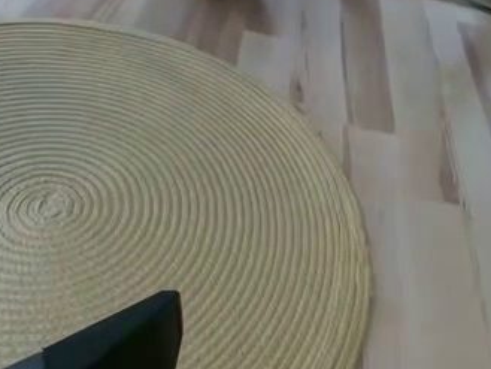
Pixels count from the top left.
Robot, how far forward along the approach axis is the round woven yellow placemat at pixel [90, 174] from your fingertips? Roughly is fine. 8 inches
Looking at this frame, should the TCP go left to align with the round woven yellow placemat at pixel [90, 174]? yep
